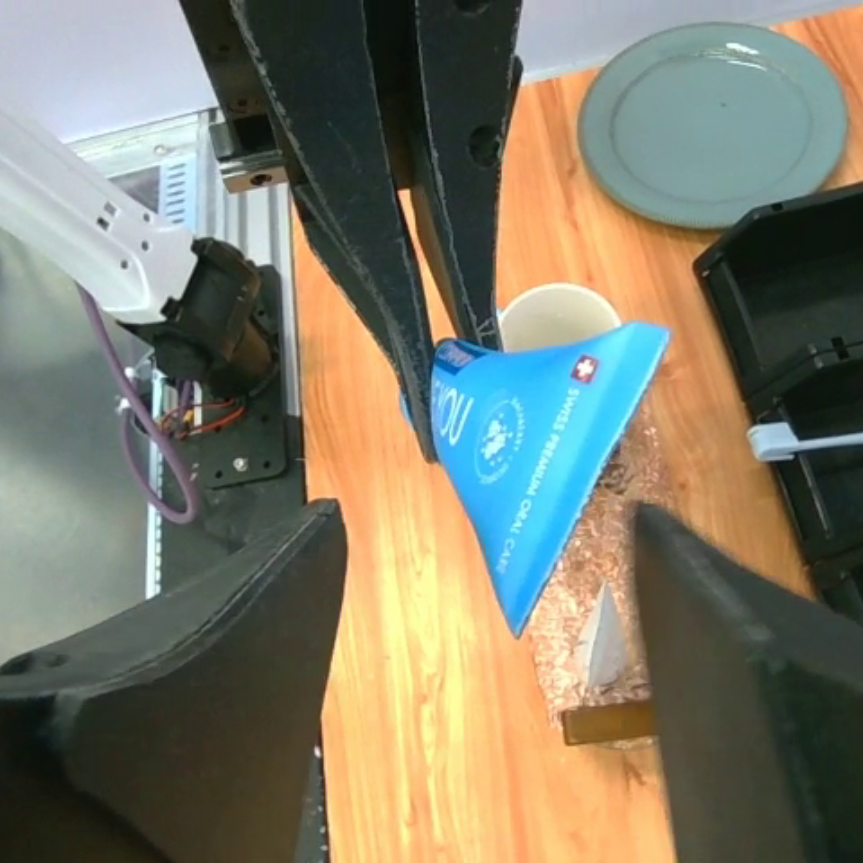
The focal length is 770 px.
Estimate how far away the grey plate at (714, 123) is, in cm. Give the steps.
Real size ≈ 22.5 cm
Edges: (591, 173), (831, 72)
Apparent size = √((831 − 591)² + (173 − 72)²) = 260 px
Depth = focal length × real size / apparent size = 770 × 22.5 / 260 = 66.6 cm
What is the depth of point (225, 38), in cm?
15.1
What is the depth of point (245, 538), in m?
0.592
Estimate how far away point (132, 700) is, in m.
0.063
